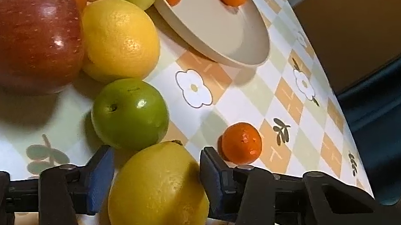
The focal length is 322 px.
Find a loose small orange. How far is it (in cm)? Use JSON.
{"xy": [242, 141], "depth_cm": 24.9}
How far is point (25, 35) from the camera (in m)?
0.134
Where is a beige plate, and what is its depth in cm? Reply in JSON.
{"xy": [222, 32], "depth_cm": 36.4}
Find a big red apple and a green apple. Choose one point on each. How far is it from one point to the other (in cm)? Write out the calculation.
Big red apple: at (28, 37), depth ~ 13.5 cm
Green apple: at (130, 113), depth ~ 17.3 cm
Gap across the image ~ 5.7 cm
Depth gap = 17.3 - 13.5 = 3.8 cm
Straight-line distance = sqrt(gap across the image**2 + depth gap**2) = sqrt(5.7**2 + 3.8**2) = 6.9 cm
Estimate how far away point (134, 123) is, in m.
0.173
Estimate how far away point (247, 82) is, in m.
0.347
